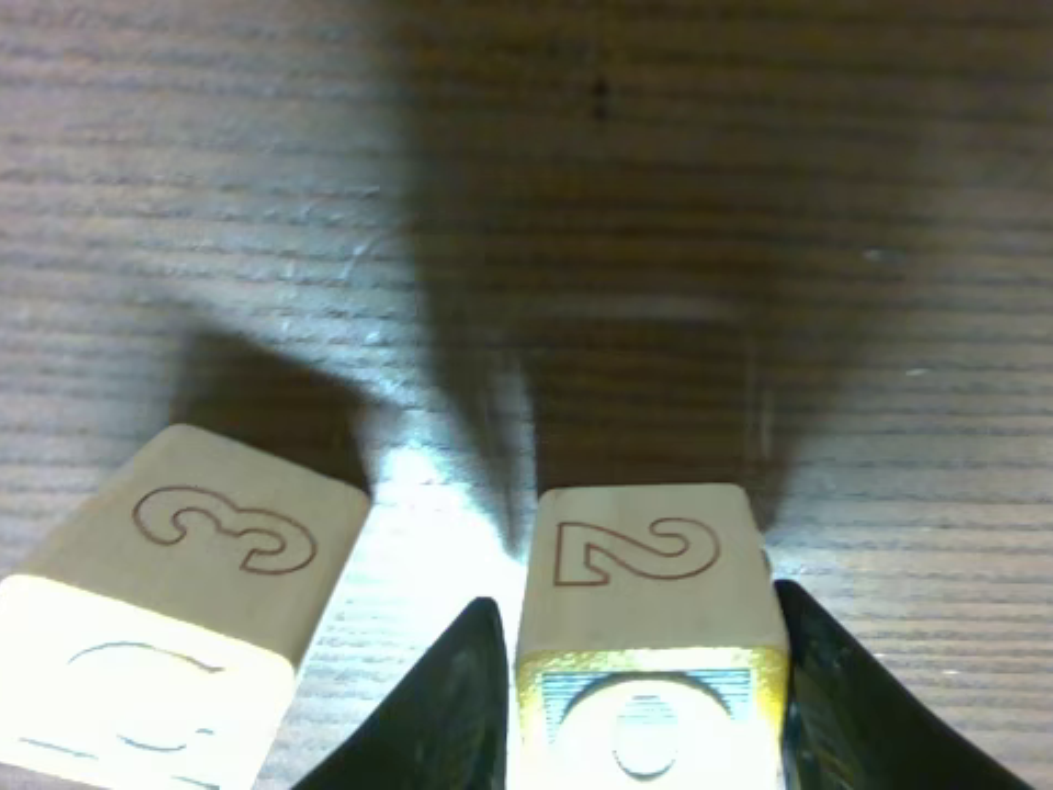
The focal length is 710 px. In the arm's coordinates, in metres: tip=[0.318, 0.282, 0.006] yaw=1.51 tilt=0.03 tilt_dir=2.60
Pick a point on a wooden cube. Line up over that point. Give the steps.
Wooden cube: pixel (159, 606)
Spot straight below the gripper: (616, 652)
Gap right in the image ≈ -0.047 m
Gap up in the image ≈ 0.020 m
Image right, in the arm's axes = (cos(yaw), sin(yaw)) = (cos(1.51), sin(1.51)) = (0.061, 0.998)
Image up, in the arm's axes = (-sin(yaw), cos(yaw)) = (-0.998, 0.061)
Move = gap right × image right + gap up × image up = -0.047 × (0.061, 0.998) + 0.020 × (-0.998, 0.061) = (-0.023, -0.046) m
Target = tip + move = (0.318, 0.282) + (-0.023, -0.046) = (0.295, 0.236) m
Length of the move = √((-0.023)² + (-0.046)²) = 0.051 m
Lined up to begin with (within 0.02 m)? 0.051 ≥ 0.02, so no
